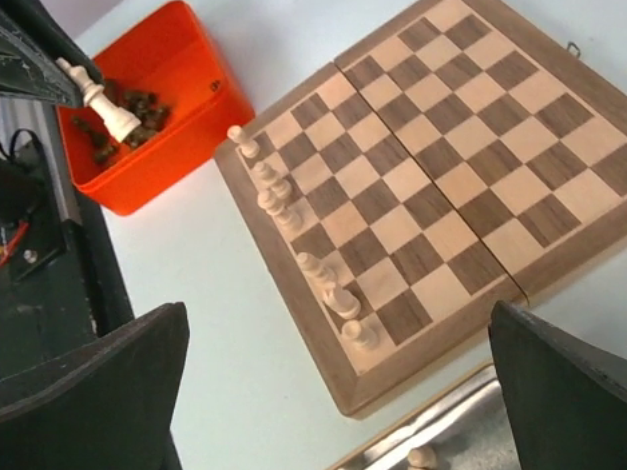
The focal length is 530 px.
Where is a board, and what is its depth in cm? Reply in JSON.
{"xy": [464, 164], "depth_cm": 38.8}
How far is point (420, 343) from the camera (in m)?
0.345
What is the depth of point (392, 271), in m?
0.374
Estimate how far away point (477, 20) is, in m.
0.441
